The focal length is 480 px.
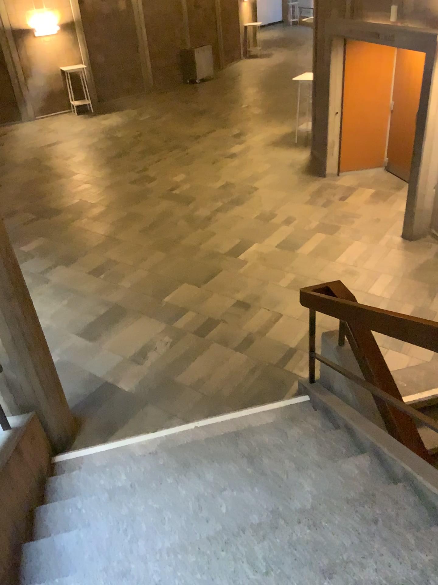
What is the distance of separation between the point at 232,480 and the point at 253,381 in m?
1.41

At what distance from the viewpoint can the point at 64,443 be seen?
352 cm

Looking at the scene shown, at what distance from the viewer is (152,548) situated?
226cm

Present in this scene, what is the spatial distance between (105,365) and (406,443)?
8.79 feet

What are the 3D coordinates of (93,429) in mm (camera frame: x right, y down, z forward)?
(-962, 1107, 3746)

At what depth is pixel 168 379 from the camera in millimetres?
4238

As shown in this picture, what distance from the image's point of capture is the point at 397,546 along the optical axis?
6.59 ft

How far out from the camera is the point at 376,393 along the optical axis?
3064 millimetres

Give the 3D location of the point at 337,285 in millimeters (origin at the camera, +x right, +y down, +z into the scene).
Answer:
(816, -3, 3307)

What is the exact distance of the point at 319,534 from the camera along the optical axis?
214 cm

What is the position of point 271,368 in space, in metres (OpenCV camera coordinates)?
(0.47, 0.71, 4.22)

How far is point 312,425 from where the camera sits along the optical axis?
322 cm

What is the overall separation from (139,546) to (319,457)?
1.11m

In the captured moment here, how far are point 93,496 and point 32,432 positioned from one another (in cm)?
63

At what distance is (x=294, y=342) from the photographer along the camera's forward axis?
449 centimetres

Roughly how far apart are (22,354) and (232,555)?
1810 millimetres

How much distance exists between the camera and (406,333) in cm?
218

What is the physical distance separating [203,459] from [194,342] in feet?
5.61
